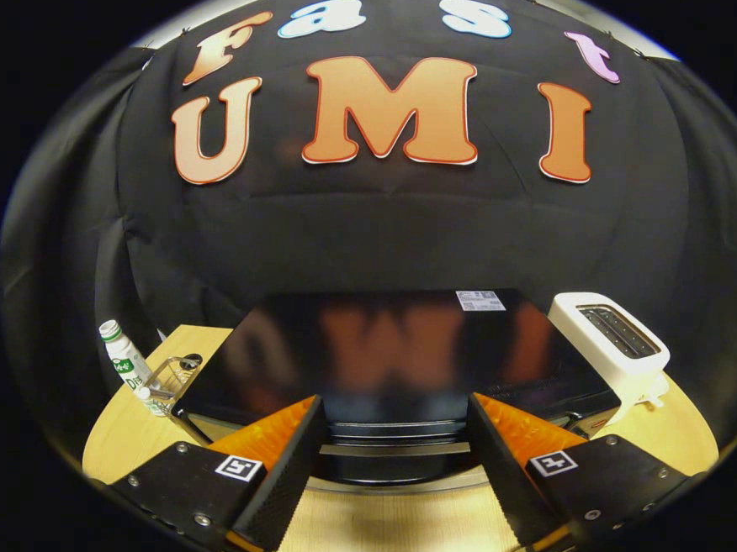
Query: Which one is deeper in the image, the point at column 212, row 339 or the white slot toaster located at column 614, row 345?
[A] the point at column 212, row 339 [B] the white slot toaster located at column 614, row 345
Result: A
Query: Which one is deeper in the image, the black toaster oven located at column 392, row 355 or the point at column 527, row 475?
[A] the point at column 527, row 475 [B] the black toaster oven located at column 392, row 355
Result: B
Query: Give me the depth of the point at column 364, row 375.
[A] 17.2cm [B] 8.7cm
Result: A
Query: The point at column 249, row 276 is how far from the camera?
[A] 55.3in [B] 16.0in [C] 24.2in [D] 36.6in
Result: C
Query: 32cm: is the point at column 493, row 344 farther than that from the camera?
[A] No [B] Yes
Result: A
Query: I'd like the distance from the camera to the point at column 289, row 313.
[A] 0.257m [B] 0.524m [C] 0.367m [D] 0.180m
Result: A
